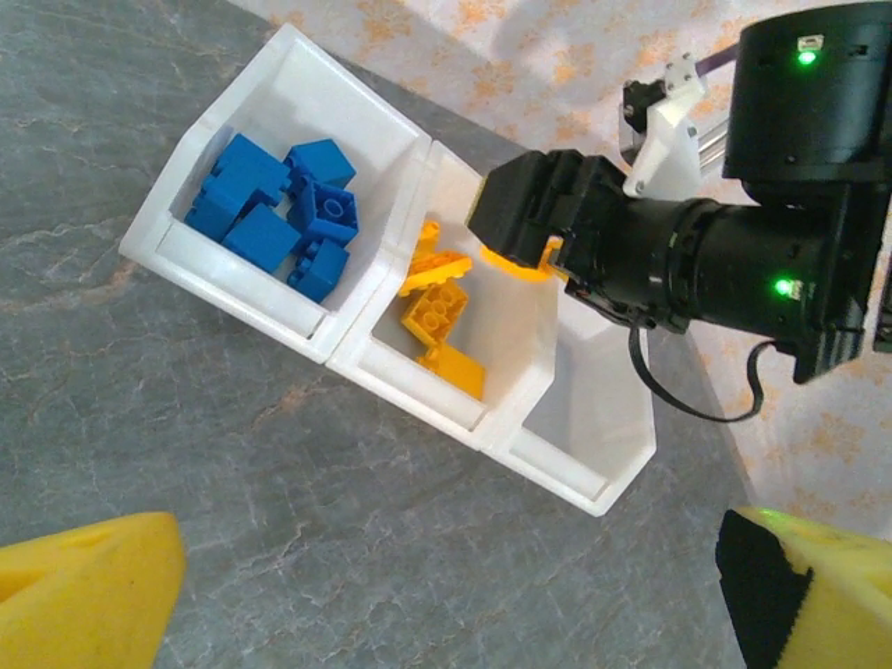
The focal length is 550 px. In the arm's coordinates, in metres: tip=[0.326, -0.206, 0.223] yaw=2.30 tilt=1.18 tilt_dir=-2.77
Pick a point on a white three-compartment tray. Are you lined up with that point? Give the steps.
White three-compartment tray: at (562, 414)
Spot straight below the gripper: (130, 637)
Error right in the picture ≈ 0.290 m
Error up in the picture ≈ 0.188 m
Picture right, in the arm's axes = (cos(yaw), sin(yaw)) = (cos(2.30), sin(2.30)) = (-0.666, 0.746)
Picture up, in the arm's axes = (-sin(yaw), cos(yaw)) = (-0.746, -0.666)
Move = error right · picture right + error up · picture up = 0.290 · (-0.666, 0.746) + 0.188 · (-0.746, -0.666) = (-0.333, 0.091) m
Goal = tip + move = (0.326, -0.206) + (-0.333, 0.091) = (-0.007, -0.115) m
Length of the move = √((-0.333)² + 0.091²) = 0.345 m
Lined up (within 0.02 m)? 0.345 ≥ 0.02, so no
